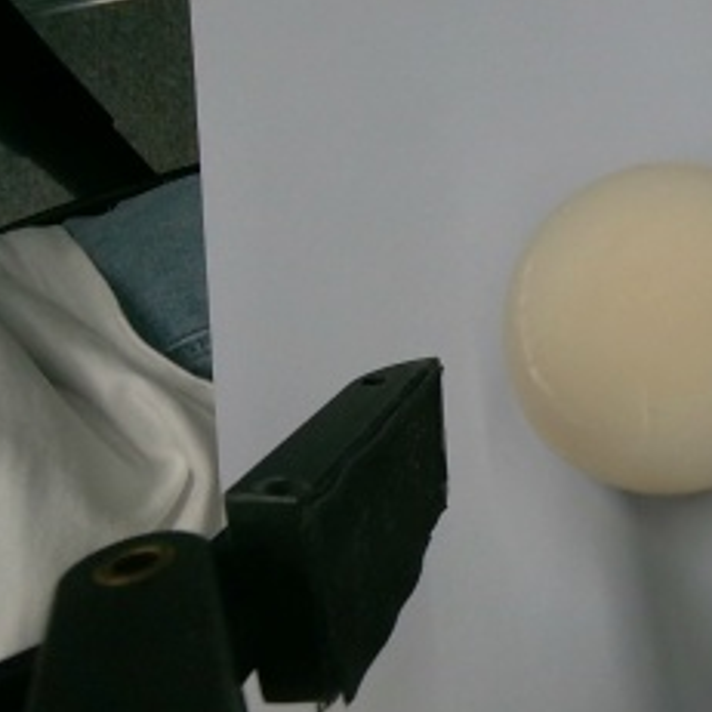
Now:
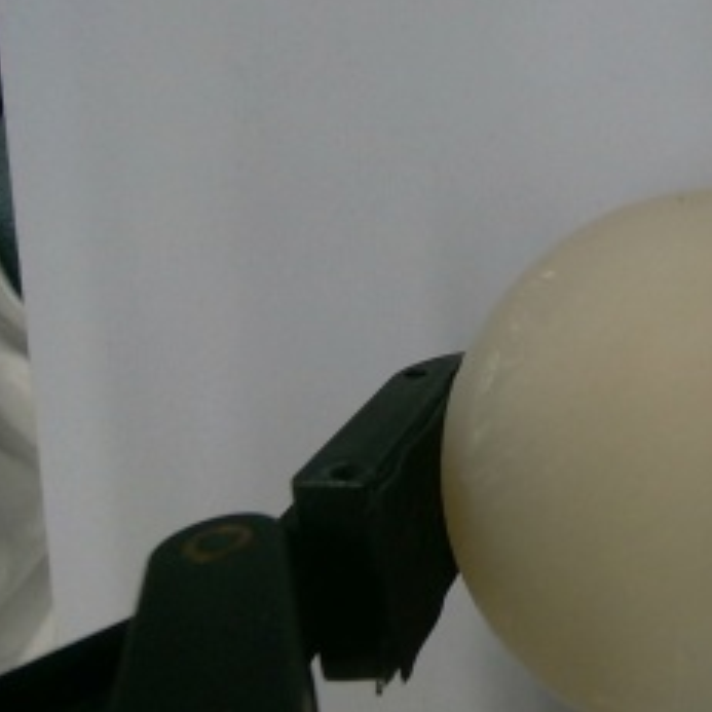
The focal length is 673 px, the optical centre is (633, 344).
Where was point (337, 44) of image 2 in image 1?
[420, 117]
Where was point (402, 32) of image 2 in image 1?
[463, 108]
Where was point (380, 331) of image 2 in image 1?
[449, 294]
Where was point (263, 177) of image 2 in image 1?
[370, 200]
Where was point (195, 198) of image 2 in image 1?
[324, 215]
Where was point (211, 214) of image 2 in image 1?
[335, 224]
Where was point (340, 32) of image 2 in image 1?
[422, 109]
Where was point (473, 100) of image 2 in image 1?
[510, 147]
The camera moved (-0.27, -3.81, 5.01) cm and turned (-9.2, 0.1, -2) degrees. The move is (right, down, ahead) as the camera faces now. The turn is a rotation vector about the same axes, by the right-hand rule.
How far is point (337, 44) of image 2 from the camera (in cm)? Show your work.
In image 1: (420, 117)
Lens distortion: small
Corrected for the turn = (420, 117) rotated by (9.2, -0.1, 2) degrees = (414, -20)
Parallax in x = 414 - 337 = 77 px
Pixels from centre = 414 - 633 = -219 px
Depth = (focal length · move right - pixels from centre · move ahead) / parallax = (673 · (-0.27) - (-219) · 5.01) / 77 = (-181.71 - (-1097.19)) / 77 = 915.48 / 77 = 11.9 cm
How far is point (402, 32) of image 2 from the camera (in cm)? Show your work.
In image 1: (463, 108)
Lens distortion: small
Corrected for the turn = (463, 108) rotated by (9.2, -0.1, 2) degrees = (460, -28)
Parallax in y = -28 - 32 = -60 px
Pixels from centre = -28 - 344 = -372 px
Depth = (focal length · move down - pixels from centre · move ahead) / parallax = (673 · (-3.81) - (-372) · 5.01) / (-60) = (-2564.13 - (-1863.72)) / (-60) = -700.41 / (-60) = 11.7 cm
